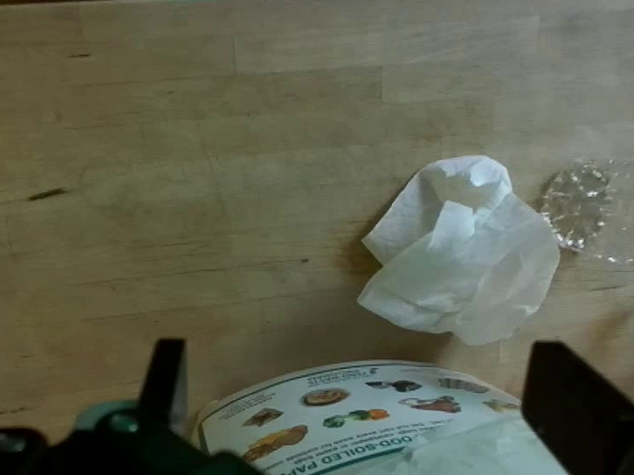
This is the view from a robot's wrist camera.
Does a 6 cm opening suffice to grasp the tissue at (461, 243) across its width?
No.
